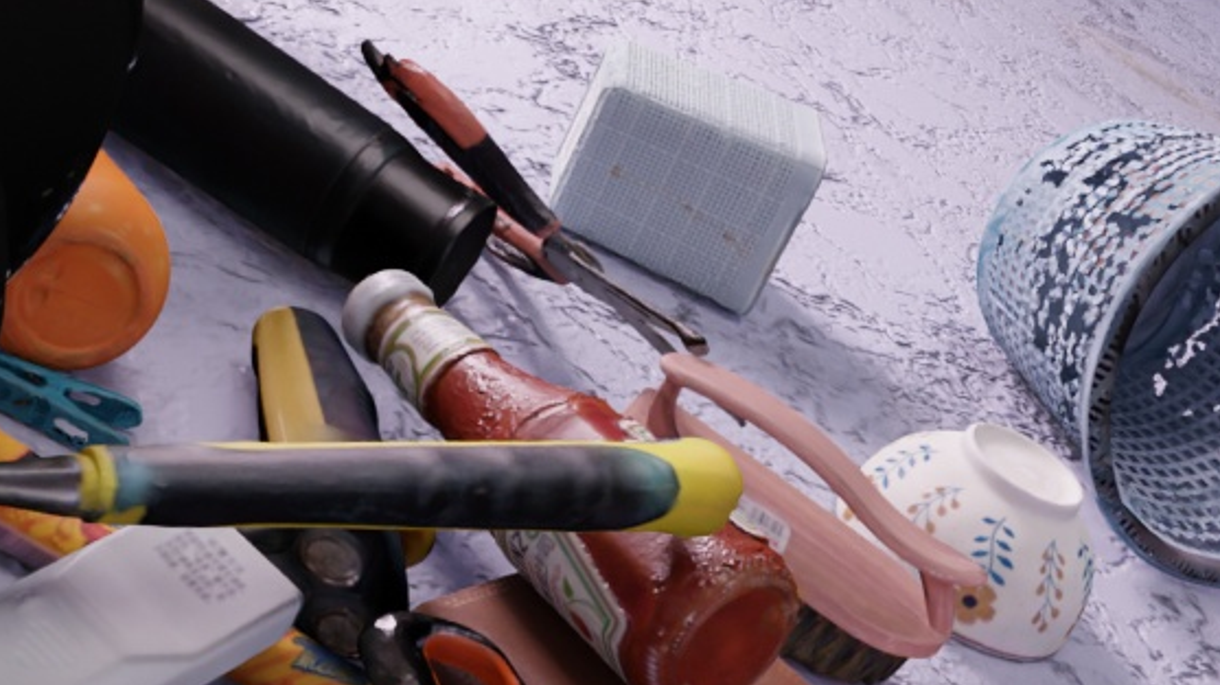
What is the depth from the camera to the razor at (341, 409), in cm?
65.3
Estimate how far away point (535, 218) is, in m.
0.812
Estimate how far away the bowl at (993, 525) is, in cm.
84.6
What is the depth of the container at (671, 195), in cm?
97.9
